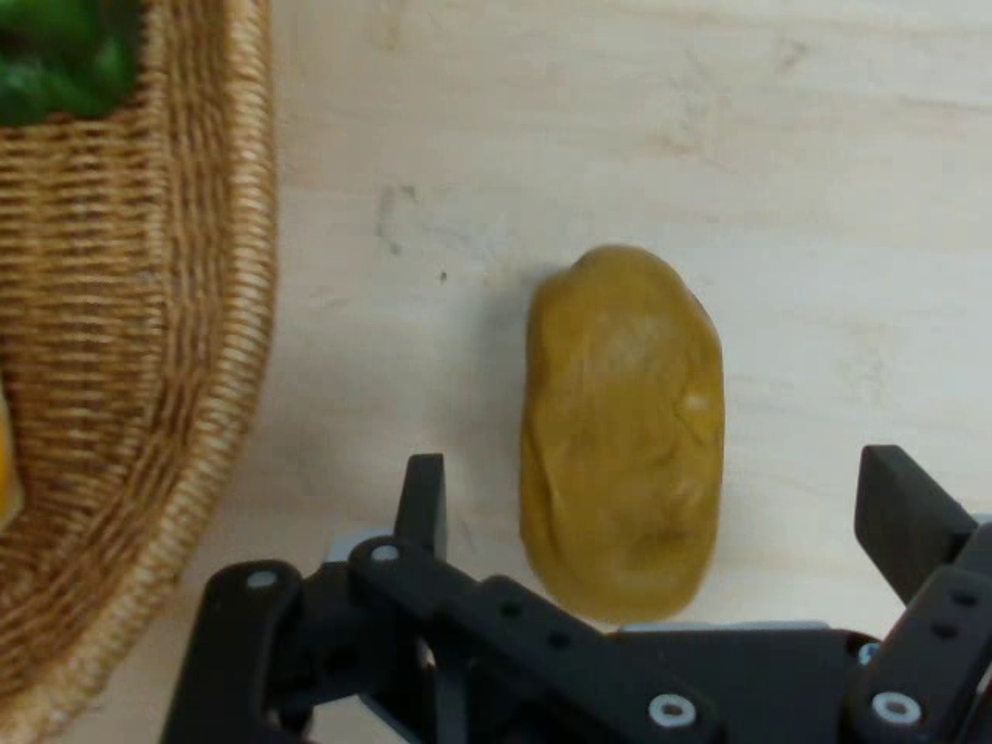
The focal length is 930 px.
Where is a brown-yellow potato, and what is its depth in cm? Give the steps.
Position in the image: (623, 430)
Opposite edges: (613, 622), (630, 247)
Span in the image = √((630 - 613)² + (622 - 247)²) = 375 px
Actual span ≈ 9.2 cm
Distance from the camera = focal length · actual span / span in the image = 930 · 9.2 / 375 = 22.8 cm
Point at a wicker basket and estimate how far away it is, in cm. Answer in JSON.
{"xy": [155, 357], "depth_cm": 26.4}
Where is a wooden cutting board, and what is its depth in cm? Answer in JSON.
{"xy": [837, 171], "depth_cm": 28.3}
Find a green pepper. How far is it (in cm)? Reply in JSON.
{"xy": [62, 55], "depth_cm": 24.4}
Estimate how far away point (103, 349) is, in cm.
26.6
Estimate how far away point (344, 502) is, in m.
0.267
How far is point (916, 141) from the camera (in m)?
0.284
